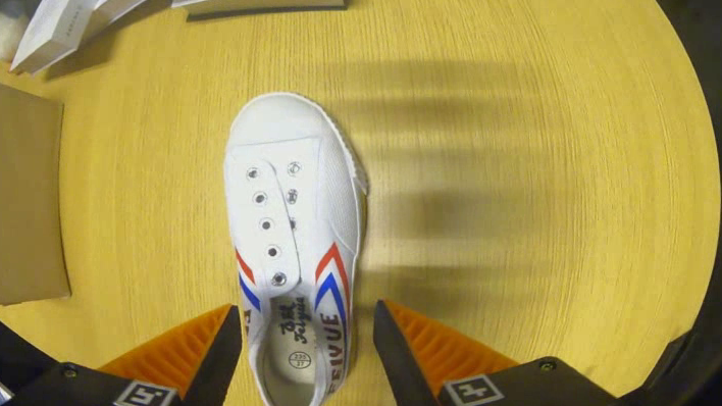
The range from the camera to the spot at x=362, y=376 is 9.5 inches.
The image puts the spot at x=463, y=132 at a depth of 9.1 inches.
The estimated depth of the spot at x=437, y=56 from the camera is 9.1 inches.
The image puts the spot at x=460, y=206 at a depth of 9.2 inches.
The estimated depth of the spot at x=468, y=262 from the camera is 9.2 inches.
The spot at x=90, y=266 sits 10.5 inches from the camera.
